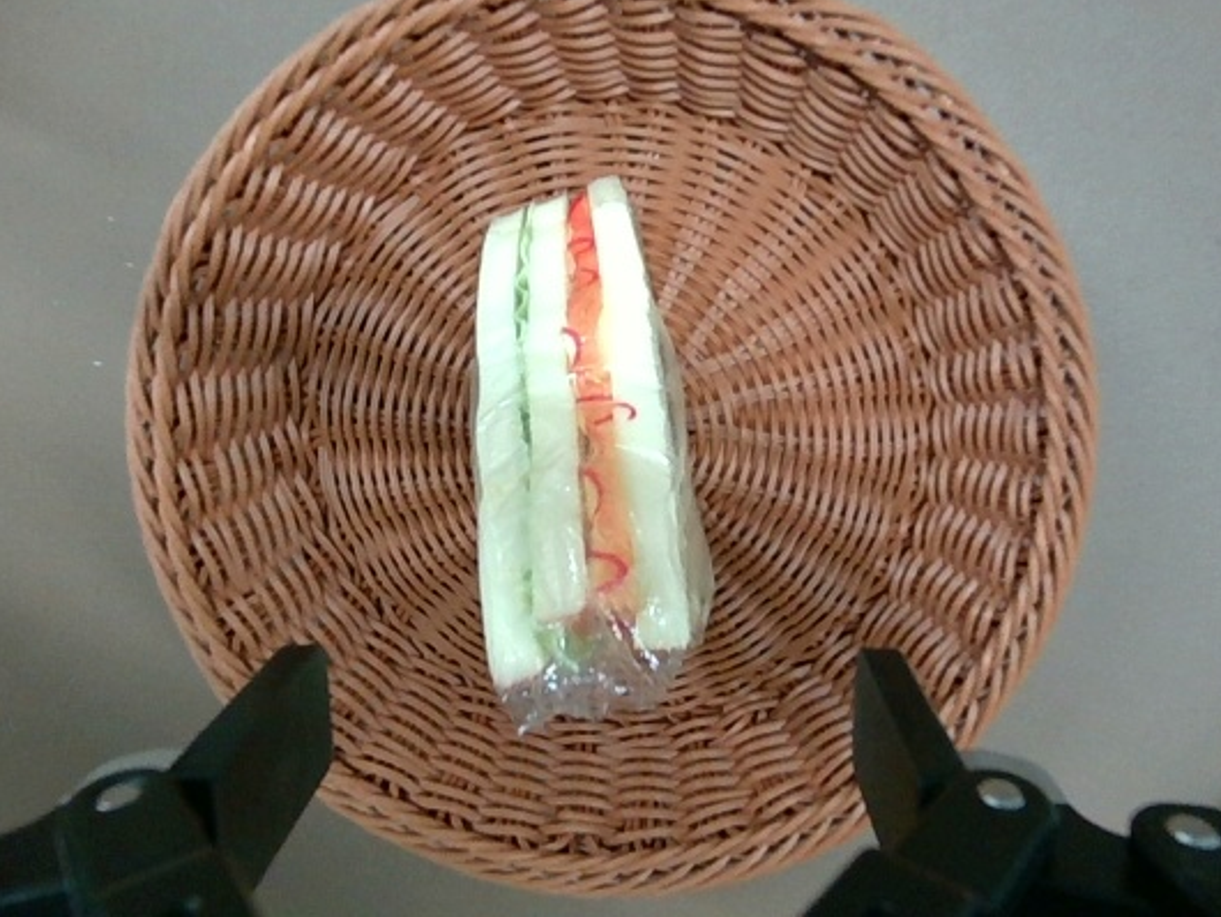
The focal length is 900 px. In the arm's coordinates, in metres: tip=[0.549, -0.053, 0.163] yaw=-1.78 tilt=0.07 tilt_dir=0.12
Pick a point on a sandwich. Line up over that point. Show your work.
Sandwich: pixel (577, 457)
Spot straight below the gripper: (614, 590)
Error right in the picture ≈ -0.010 m
Error up in the picture ≈ 0.028 m
Picture right, in the arm's axes = (cos(yaw), sin(yaw)) = (cos(-1.78), sin(-1.78)) = (-0.208, -0.978)
Picture up, in the arm's axes = (-sin(yaw), cos(yaw)) = (0.978, -0.208)
Move = error right · picture right + error up · picture up = -0.010 · (-0.208, -0.978) + 0.028 · (0.978, -0.208) = (0.029, 0.004) m
Goal = tip + move = (0.549, -0.053) + (0.029, 0.004) = (0.578, -0.049) m
Distance to move = √(0.029² + 0.004²) = 0.029 m
Already lined up (within 0.02 m)? 0.029 ≥ 0.02, so no
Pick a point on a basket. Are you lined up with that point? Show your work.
Basket: pixel (892, 390)
Spot straight below the gripper: (614, 590)
Error right in the picture ≈ 0.087 m
Error up in the picture ≈ 0.033 m
Picture right, in the arm's axes = (cos(yaw), sin(yaw)) = (cos(-1.78), sin(-1.78)) = (-0.208, -0.978)
Picture up, in the arm's axes = (-sin(yaw), cos(yaw)) = (0.978, -0.208)
Move = error right · picture right + error up · picture up = 0.087 · (-0.208, -0.978) + 0.033 · (0.978, -0.208) = (0.014, -0.092) m
Goal = tip + move = (0.549, -0.053) + (0.014, -0.092) = (0.563, -0.145) m
Distance to move = √(0.014² + (-0.092)²) = 0.093 m
Lined up (within 0.02 m)? 0.093 ≥ 0.02, so no
